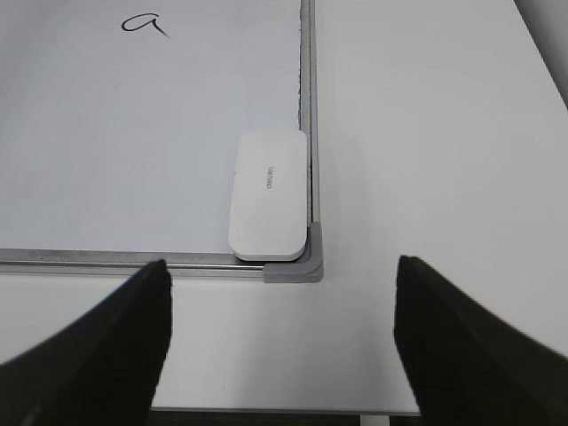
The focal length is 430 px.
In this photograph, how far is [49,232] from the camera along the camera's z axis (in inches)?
14.89

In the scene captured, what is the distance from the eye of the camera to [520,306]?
1.114 ft

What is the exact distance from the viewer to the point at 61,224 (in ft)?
1.25

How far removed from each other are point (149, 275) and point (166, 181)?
0.31 m

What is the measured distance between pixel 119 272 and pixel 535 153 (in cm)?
39.6

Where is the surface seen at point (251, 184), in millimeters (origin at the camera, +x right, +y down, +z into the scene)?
(-31, -11, 389)

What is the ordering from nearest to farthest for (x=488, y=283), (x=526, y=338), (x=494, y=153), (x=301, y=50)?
(x=526, y=338), (x=488, y=283), (x=494, y=153), (x=301, y=50)

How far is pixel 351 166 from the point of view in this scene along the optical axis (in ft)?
1.37

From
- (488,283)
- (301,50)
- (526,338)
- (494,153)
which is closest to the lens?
(526,338)

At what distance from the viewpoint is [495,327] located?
8.5 centimetres

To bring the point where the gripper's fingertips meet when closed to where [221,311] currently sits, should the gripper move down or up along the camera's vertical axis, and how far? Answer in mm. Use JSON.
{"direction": "down", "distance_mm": 64}

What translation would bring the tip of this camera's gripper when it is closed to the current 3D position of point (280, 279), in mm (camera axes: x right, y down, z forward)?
(-4, 41, 229)

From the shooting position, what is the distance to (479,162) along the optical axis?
419mm

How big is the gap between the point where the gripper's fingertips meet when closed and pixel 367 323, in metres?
0.23

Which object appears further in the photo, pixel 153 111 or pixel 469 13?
pixel 469 13

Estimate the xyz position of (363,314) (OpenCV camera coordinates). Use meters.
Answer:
(0.060, 0.091, 0.338)

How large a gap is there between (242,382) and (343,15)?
444mm

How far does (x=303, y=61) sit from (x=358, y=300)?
0.28 m

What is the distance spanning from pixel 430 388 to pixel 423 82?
0.44 m

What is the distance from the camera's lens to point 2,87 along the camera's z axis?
0.48 m

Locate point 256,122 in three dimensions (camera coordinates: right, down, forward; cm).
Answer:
(-3.1, -7.7, 44.8)

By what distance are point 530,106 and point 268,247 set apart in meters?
0.32

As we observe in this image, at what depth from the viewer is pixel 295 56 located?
505 millimetres

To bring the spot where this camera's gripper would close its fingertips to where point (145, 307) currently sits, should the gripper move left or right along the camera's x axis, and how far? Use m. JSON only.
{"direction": "left", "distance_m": 0.030}

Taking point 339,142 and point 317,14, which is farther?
point 317,14

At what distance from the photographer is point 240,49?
0.51 m

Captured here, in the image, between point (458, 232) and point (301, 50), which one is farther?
point (301, 50)
